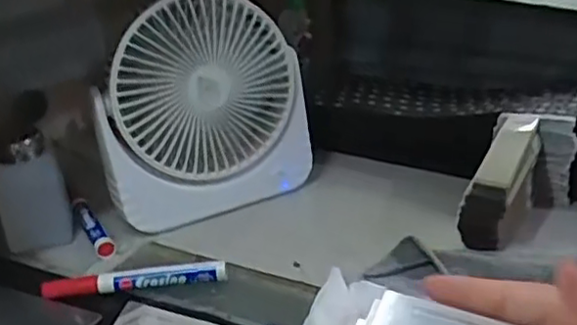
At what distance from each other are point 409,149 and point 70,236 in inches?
13.78

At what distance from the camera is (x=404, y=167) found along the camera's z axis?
0.70m

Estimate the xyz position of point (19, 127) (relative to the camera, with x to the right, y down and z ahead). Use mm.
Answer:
(-229, -29, 582)

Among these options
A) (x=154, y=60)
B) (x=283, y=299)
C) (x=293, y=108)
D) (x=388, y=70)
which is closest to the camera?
(x=283, y=299)

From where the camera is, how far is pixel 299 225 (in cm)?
61.3

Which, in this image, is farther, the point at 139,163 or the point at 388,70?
the point at 388,70

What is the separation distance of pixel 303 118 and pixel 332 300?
231mm

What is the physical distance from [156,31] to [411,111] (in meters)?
0.28

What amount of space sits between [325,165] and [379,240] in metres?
0.16

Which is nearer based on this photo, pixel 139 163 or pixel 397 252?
pixel 397 252

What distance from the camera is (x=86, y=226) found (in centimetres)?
61.7

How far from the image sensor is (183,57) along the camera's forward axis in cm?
58.2

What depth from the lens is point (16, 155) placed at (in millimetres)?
582

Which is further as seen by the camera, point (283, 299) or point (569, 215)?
point (569, 215)

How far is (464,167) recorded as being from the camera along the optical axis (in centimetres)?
69.5

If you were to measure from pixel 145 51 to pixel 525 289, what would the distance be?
37.9 centimetres

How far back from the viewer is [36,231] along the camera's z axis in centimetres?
59.8

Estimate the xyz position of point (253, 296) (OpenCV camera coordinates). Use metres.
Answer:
(-0.028, 0.108, 0.530)

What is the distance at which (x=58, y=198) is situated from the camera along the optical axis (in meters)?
0.61

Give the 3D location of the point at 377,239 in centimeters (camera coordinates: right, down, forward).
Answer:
(8.2, 7.1, 59.5)

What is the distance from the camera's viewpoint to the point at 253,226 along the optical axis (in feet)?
1.99

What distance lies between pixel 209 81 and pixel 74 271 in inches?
7.88

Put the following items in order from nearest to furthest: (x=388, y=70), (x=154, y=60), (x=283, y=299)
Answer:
(x=283, y=299)
(x=154, y=60)
(x=388, y=70)
